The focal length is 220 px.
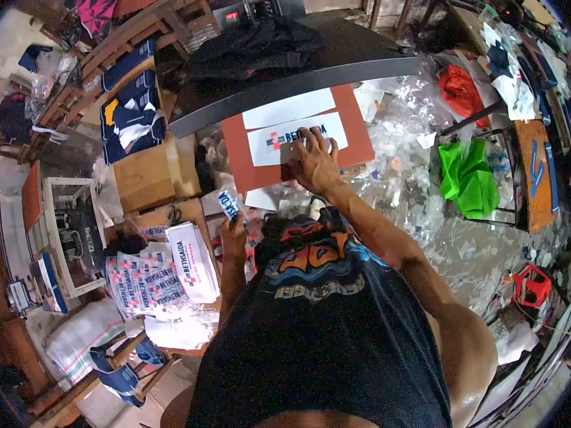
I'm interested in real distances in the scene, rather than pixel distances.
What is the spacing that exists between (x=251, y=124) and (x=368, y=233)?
408 mm

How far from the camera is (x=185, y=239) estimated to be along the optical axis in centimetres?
66.6

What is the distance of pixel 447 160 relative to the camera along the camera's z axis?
115.2 centimetres

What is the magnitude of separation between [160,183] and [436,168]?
1732mm

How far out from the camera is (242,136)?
1.840 feet

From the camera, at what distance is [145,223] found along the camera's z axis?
72.8cm

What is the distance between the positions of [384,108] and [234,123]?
3.853 feet

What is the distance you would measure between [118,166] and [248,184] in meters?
0.809

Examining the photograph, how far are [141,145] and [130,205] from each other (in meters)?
0.294

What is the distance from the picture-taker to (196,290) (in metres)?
0.680

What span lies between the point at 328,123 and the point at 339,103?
2.90 inches

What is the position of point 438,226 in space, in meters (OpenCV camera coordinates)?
(1.104, 0.101, 1.299)

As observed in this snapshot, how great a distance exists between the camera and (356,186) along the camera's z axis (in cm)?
134.2

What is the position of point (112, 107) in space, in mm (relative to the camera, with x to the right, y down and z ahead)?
(-881, -536, 750)

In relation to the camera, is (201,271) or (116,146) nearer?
(201,271)

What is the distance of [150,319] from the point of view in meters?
0.772

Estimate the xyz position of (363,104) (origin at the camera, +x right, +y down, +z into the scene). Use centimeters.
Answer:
(54.2, -74.9, 130.8)

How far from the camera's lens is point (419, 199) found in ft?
4.317

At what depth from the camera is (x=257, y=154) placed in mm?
559
